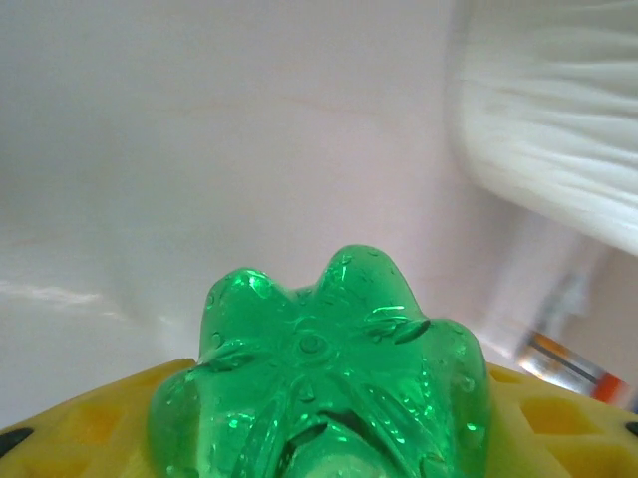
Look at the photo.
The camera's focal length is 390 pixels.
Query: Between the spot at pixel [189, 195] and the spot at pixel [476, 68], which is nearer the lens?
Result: The spot at pixel [189, 195].
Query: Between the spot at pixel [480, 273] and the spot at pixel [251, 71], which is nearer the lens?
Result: The spot at pixel [251, 71].
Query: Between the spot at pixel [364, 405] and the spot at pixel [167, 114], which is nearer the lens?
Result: The spot at pixel [364, 405].
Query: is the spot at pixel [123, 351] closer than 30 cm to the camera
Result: Yes.
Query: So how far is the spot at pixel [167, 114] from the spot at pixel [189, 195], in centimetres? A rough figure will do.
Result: 3 cm.
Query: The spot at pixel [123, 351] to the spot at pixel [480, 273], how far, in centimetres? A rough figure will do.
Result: 28 cm.
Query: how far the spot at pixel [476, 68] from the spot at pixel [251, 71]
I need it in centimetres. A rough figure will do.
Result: 12 cm.
